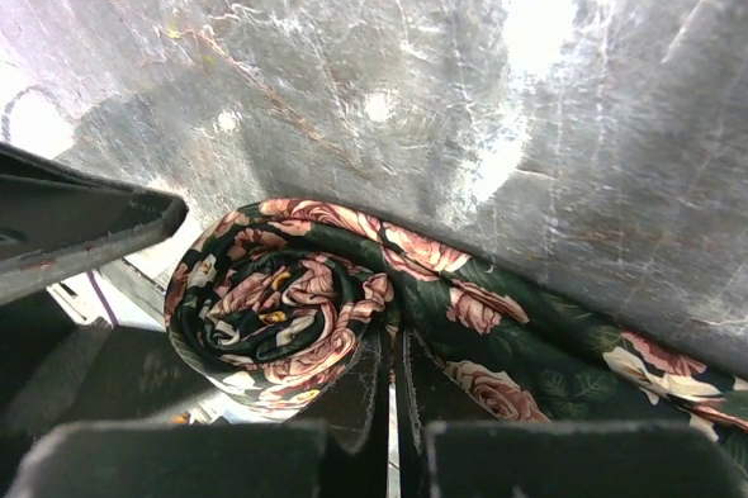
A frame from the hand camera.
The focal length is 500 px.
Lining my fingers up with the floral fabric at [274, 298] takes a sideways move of 1.3 inches to the left.
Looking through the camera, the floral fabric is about 5.3 inches away.
